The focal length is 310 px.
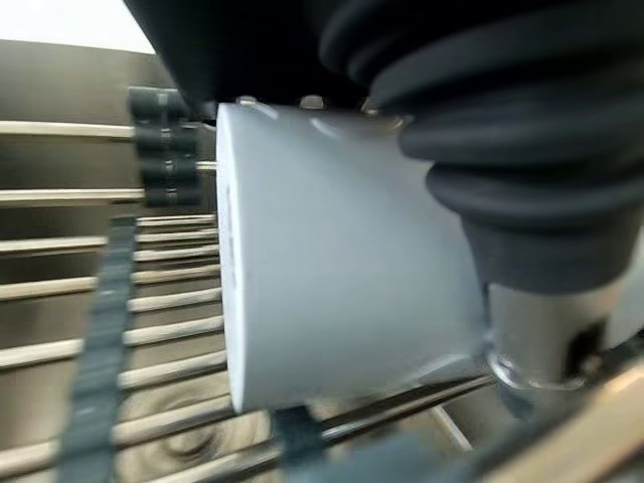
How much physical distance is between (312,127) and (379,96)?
18 millimetres

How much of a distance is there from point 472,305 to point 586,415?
0.031m

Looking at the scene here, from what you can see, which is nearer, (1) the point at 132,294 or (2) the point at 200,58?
(2) the point at 200,58

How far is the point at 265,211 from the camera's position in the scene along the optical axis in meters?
0.064

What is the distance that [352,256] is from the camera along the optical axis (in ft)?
0.216

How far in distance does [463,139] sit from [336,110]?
0.040 m

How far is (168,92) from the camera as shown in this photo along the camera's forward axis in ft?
0.456

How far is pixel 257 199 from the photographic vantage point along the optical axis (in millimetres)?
64

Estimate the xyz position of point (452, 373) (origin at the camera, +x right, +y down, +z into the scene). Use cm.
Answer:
(3.1, 2.9, 7.9)

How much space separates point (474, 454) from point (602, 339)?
3.5 centimetres

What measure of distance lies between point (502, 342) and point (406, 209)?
0.036m

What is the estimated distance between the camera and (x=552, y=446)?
60mm

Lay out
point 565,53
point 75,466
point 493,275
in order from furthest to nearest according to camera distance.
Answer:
point 75,466, point 493,275, point 565,53

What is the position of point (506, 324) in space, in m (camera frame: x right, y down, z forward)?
(0.037, 0.014, 0.066)

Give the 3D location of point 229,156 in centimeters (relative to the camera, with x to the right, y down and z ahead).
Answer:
(-2.1, -2.1, 6.6)

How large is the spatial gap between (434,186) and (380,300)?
0.026 meters

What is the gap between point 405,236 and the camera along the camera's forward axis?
0.068 m

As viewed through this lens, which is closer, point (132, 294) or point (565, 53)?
point (565, 53)

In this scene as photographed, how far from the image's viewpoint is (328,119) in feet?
0.247

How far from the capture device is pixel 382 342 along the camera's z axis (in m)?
0.071

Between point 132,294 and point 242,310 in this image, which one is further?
point 132,294

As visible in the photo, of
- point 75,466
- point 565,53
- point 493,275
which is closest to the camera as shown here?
point 565,53

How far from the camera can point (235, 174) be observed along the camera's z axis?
0.211 ft
